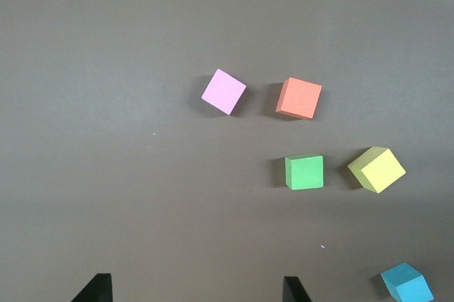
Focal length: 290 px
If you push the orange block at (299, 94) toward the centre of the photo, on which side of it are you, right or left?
Right.
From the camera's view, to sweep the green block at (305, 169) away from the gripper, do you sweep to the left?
No.
